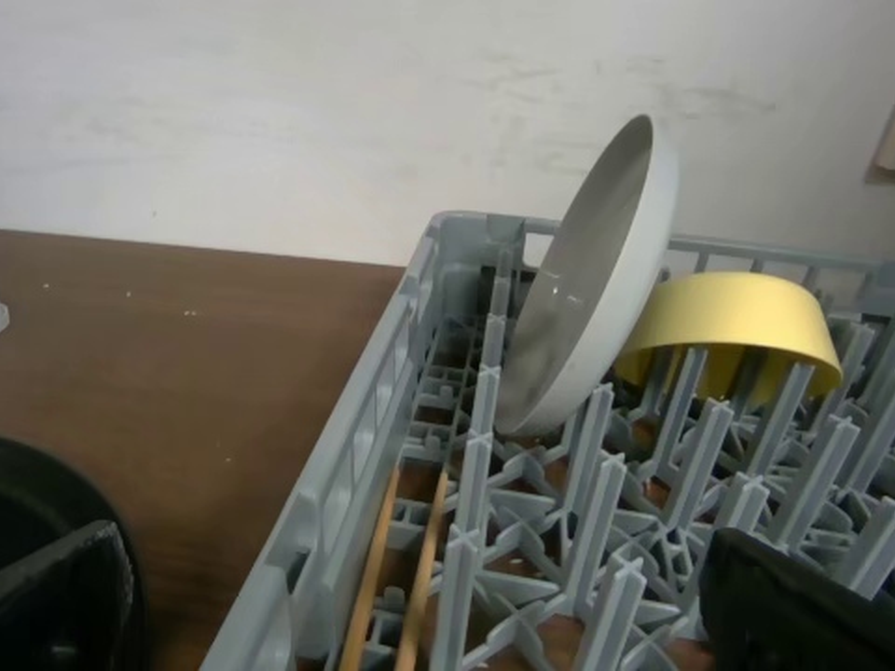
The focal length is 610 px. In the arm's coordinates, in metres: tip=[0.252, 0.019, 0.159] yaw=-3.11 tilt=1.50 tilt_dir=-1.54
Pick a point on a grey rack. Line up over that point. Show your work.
Grey rack: at (862, 478)
Where the gripper would land: below the picture
Error right in the picture ~ 0.266 m
Error up in the picture ~ 0.201 m
Picture right, in the arm's axes = (cos(yaw), sin(yaw)) = (cos(-3.11), sin(-3.11)) = (-1.000, -0.032)
Picture up, in the arm's axes = (-sin(yaw), cos(yaw)) = (0.032, -1.000)
Move = error right * picture right + error up * picture up = 0.266 * (-1.000, -0.032) + 0.201 * (0.032, -1.000) = (-0.260, -0.210) m
New position = tip + move = (0.252, 0.019) + (-0.260, -0.210) = (-0.008, -0.191) m
Length of the move = sqrt((-0.260)**2 + (-0.210)**2) = 0.334 m
Lined up already (within 0.02 m)? 0.334 >= 0.02, so no
